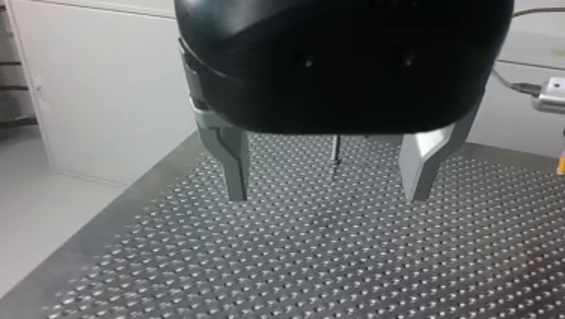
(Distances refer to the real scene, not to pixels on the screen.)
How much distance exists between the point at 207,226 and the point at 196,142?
22.6 cm

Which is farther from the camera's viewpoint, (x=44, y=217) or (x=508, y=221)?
(x=44, y=217)

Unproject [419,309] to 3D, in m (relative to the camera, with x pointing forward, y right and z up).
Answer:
(0.470, 0.143, -0.156)

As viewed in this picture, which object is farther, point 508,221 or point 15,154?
point 15,154

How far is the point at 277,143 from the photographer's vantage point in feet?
2.53

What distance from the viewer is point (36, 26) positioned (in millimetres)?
1552

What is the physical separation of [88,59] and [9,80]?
69.5 centimetres

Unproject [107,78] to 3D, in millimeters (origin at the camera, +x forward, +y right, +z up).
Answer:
(1564, -586, 270)

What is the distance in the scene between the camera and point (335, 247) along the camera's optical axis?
0.55 metres

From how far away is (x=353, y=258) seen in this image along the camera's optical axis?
53.1 centimetres

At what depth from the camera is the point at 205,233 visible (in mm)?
559

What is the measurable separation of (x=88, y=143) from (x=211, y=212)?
1.32 m

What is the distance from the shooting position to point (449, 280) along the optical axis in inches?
19.86

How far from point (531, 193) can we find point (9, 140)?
214.0cm

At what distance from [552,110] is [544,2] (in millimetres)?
928

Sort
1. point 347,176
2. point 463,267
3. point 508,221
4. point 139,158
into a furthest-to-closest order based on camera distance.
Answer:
point 139,158 > point 347,176 > point 508,221 > point 463,267

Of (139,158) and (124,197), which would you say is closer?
(124,197)

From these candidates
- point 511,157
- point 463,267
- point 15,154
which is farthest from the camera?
point 15,154

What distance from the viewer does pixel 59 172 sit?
1874 mm

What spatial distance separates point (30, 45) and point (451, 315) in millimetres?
1633

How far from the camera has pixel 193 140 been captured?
2.513 feet

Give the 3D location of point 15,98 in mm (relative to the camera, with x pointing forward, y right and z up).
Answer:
(2057, -1173, 268)

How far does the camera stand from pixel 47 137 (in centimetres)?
179.9
